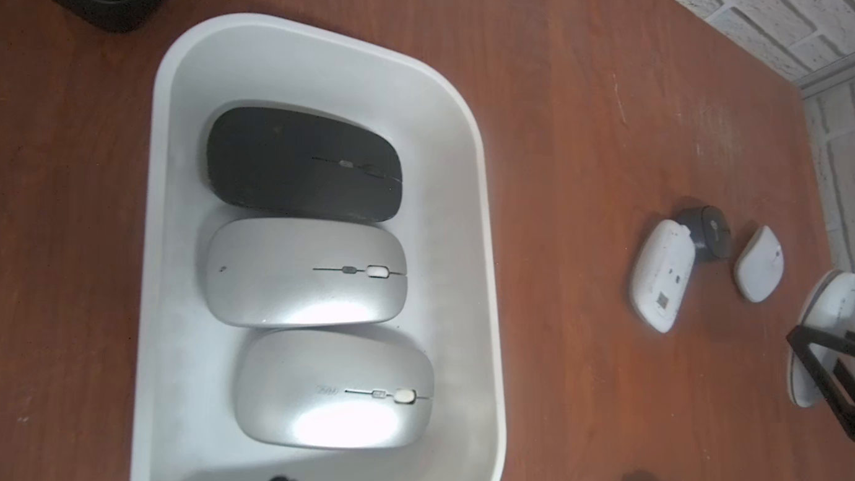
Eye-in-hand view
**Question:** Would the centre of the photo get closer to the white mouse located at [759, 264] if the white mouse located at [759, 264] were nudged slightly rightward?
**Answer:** No

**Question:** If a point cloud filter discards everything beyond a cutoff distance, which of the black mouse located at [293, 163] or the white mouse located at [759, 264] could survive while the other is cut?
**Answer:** The black mouse

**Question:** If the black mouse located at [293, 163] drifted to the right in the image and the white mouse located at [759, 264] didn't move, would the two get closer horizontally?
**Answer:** Yes

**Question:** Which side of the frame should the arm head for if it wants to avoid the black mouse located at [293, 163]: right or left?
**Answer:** Right

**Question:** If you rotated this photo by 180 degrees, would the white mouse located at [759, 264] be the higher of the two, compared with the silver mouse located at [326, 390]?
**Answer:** No

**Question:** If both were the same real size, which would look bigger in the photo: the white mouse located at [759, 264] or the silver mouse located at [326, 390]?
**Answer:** The silver mouse

